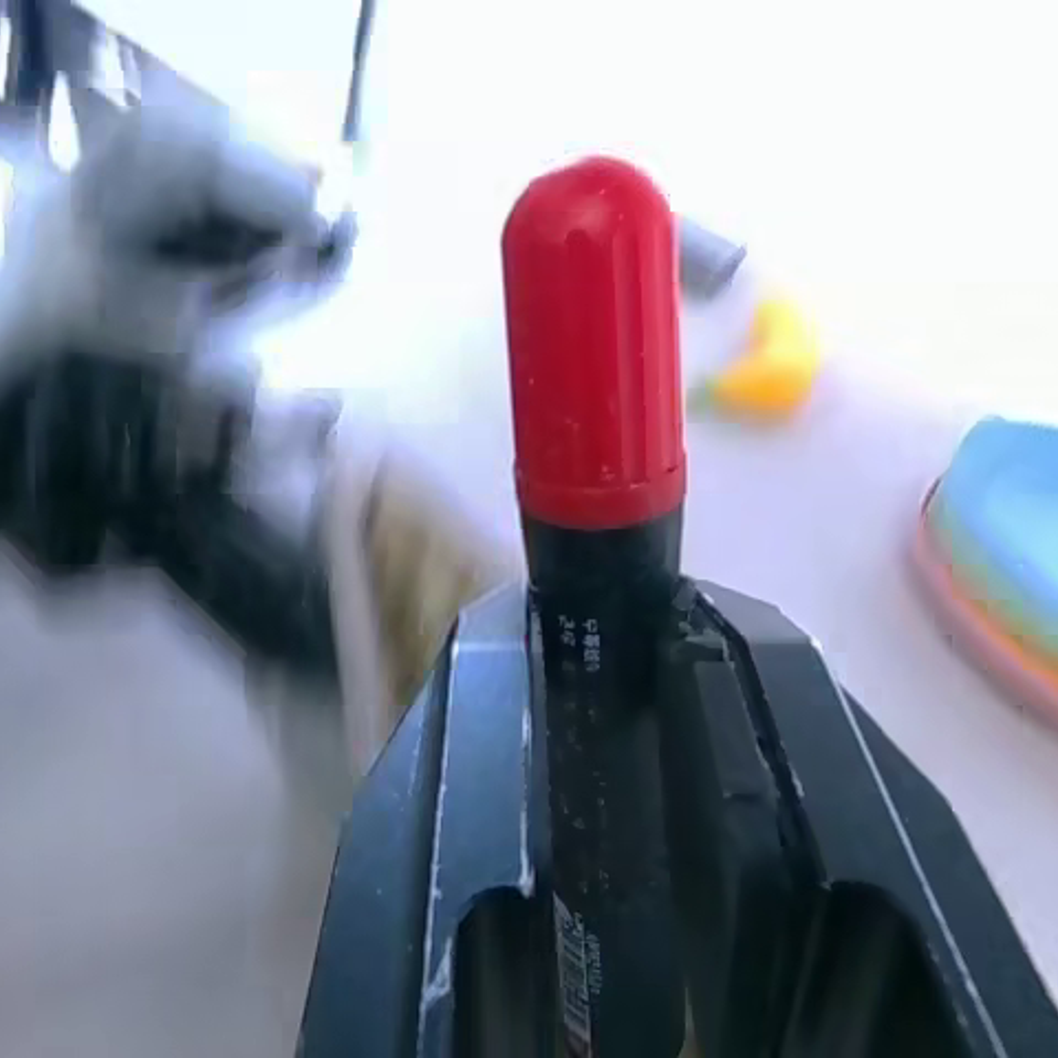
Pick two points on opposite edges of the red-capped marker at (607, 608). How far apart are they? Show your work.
Physical span ≈ 1.4 cm
Edge pixels: (532, 612), (669, 606)
Span in the image = √((669 - 532)² + (612 - 606)²) = 137 px
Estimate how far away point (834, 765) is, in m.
0.07
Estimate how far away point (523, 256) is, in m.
0.08
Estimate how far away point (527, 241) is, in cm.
8.0
